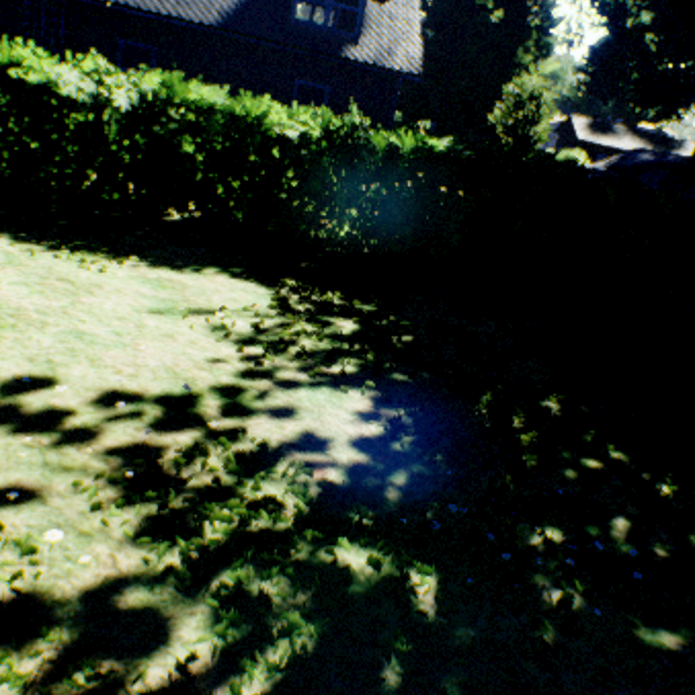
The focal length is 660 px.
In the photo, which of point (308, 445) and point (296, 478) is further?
point (308, 445)

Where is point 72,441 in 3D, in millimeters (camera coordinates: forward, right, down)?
(5050, -2046, 688)

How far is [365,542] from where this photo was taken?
4536 millimetres

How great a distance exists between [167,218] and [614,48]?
64.0 meters

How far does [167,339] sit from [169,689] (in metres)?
4.17

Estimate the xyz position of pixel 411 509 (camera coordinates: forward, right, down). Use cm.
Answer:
(499, 48, 120)

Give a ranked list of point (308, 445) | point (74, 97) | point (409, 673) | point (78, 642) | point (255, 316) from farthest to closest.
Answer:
point (74, 97), point (255, 316), point (308, 445), point (409, 673), point (78, 642)

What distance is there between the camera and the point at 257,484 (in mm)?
4860

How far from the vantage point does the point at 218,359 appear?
266 inches

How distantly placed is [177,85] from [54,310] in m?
4.63

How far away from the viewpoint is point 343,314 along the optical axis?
880cm

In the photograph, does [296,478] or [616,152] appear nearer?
[296,478]

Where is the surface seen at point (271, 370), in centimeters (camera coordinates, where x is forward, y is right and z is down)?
(679, -77, 21)

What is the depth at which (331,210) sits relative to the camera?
11013 mm

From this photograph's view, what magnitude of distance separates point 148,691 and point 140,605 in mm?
609

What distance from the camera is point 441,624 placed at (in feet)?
13.1

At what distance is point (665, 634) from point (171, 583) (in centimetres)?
316

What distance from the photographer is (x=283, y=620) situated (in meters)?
3.84

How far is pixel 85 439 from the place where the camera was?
5093 mm

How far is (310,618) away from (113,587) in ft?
3.67

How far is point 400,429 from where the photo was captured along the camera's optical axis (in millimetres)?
6173

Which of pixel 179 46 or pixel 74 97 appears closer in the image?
pixel 74 97

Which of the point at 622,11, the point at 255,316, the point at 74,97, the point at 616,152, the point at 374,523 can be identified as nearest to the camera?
the point at 374,523
